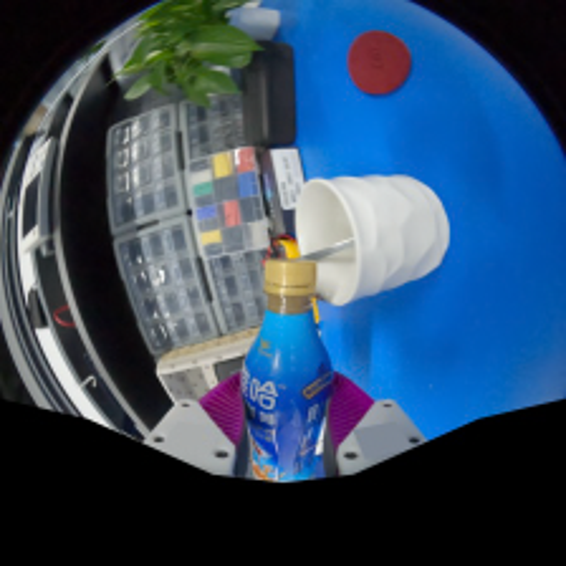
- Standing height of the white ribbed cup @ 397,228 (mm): 92
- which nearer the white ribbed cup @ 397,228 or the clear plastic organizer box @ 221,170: white ribbed cup
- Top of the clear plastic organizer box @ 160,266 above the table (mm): 367
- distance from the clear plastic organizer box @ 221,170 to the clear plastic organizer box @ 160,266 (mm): 228
